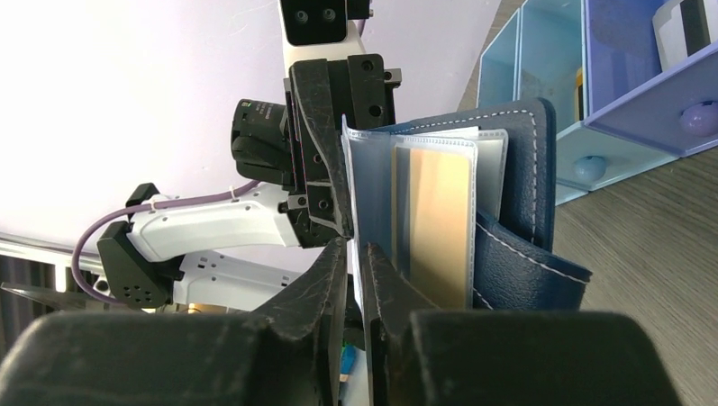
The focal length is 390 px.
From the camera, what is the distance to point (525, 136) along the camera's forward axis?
10.7 cm

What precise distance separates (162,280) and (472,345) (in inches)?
19.45

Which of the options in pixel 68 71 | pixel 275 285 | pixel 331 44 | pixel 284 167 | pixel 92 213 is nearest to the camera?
pixel 331 44

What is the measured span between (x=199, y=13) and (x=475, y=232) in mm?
677

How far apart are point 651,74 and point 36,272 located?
1125mm

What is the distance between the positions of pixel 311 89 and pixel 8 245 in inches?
35.31

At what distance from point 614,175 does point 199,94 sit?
649 mm

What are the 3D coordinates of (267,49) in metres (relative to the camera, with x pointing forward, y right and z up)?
(0.663, -0.157, 0.261)

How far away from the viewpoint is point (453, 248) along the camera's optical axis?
0.390ft

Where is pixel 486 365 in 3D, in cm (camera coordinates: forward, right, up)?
(3.1, 1.0, -1.3)

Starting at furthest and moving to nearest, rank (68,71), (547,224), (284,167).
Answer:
(68,71) → (284,167) → (547,224)

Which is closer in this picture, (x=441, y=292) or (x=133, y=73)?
(x=441, y=292)

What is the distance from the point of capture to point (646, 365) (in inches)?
1.25

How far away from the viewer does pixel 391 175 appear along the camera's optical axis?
151 millimetres

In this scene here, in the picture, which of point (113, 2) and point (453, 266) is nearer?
point (453, 266)

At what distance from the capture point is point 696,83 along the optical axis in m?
0.184

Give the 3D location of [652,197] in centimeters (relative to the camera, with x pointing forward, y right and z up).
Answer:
(25.9, 19.9, 0.4)

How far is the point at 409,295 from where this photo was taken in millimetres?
89

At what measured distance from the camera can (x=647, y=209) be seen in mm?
261

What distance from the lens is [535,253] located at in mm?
95

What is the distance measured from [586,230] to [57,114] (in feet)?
2.761

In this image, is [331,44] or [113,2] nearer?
[331,44]

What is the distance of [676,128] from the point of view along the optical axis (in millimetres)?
219
